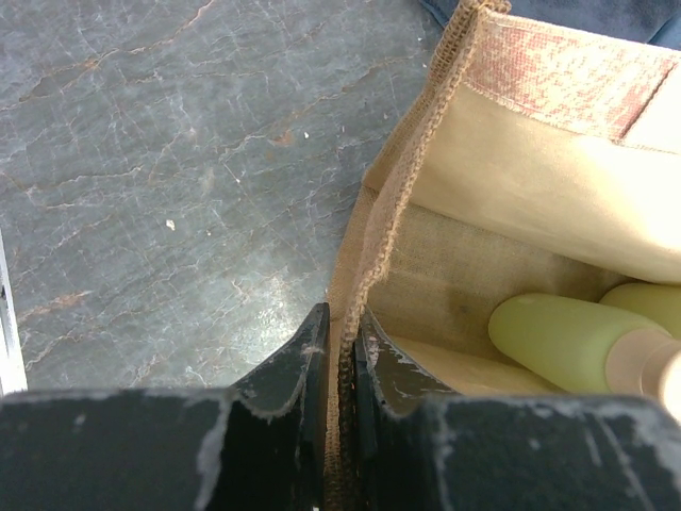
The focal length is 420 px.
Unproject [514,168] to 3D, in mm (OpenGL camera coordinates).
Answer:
(74, 38, -183)

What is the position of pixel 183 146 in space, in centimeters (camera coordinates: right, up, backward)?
(-14.5, 9.6, -36.6)

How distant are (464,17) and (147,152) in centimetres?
32.8

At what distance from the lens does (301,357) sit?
0.311ft

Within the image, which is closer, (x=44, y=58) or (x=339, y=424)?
(x=339, y=424)

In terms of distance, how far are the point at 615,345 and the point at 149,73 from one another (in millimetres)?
414

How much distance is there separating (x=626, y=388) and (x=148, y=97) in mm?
415

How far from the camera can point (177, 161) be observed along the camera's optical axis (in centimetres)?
36.6

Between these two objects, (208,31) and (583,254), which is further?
(208,31)

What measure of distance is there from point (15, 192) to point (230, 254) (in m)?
0.197

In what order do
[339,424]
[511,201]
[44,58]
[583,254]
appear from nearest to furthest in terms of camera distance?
[339,424] < [511,201] < [583,254] < [44,58]

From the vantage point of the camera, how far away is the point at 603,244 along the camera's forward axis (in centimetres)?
24.9

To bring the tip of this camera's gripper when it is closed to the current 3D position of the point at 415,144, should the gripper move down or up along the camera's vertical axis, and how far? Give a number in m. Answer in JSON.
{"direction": "up", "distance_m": 0.052}

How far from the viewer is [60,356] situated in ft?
1.199

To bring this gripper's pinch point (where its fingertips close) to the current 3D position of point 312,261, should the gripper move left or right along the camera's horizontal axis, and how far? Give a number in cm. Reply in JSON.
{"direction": "left", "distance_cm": 2.9}

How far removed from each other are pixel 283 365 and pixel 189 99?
1.125ft

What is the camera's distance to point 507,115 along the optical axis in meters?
0.142

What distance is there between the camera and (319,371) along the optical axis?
0.093 m

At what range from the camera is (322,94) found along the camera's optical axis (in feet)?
1.210

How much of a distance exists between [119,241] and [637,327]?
39.7 cm

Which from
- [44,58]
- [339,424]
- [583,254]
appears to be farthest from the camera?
[44,58]

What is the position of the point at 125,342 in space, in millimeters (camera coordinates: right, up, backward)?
(-198, -78, -367)

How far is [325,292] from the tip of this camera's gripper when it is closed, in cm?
22.4

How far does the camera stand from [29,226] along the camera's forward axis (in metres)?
0.363

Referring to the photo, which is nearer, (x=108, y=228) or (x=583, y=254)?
(x=583, y=254)

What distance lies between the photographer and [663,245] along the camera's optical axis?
21.1 centimetres

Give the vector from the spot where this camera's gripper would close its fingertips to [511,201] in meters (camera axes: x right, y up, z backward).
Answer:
(0.093, 0.049, -0.080)
